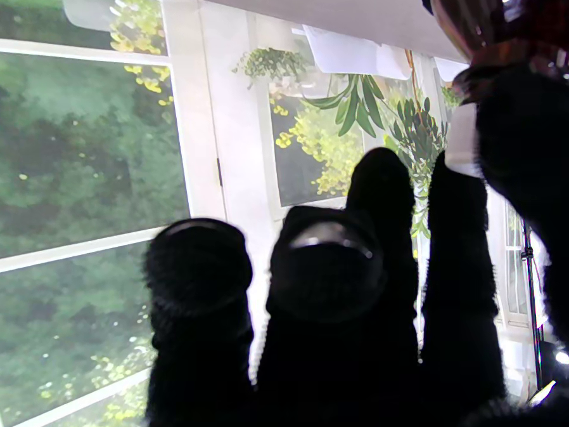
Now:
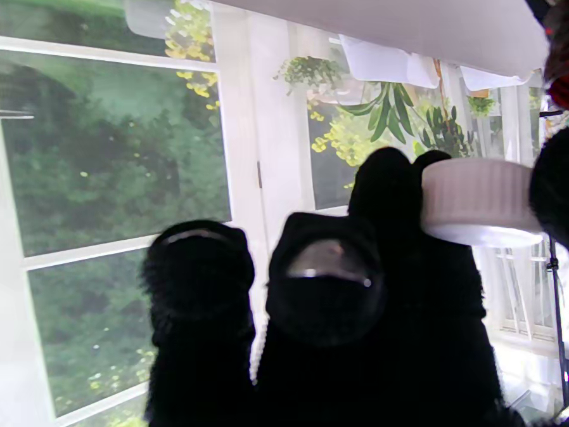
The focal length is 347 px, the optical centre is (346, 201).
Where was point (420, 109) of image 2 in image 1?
[391, 101]
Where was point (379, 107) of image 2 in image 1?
[347, 100]
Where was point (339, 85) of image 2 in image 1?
[304, 78]
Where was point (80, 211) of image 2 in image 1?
[20, 216]
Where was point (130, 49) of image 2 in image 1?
[70, 42]
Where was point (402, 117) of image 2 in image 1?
[371, 110]
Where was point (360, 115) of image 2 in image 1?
[327, 109]
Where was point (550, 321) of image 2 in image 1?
[525, 308]
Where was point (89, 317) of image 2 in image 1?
[36, 325]
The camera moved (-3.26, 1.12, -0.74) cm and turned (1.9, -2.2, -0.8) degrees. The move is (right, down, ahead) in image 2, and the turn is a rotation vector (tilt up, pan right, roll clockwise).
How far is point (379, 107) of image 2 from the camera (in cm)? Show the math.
Match in image 1: (347, 100)
Lens distortion: small
Corrected for the turn = (347, 100) rotated by (-1.9, 2.2, 0.8) degrees = (362, 112)
Disparity in x = 362 - 379 = -17 px
Pixels from centre = 362 - 346 = 16 px
Depth = (focal length * move right - pixels from centre * move ahead) / disparity = (347 * (-3.26) - 16 * (-0.74)) / (-17) = (-1131.22 - (-11.84)) / (-17) = -1119.38 / (-17) = 65.8 cm
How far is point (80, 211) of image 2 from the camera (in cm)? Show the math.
Match in image 1: (20, 216)
Lens distortion: too large to triangulate
Estimated depth: about 35.8 cm
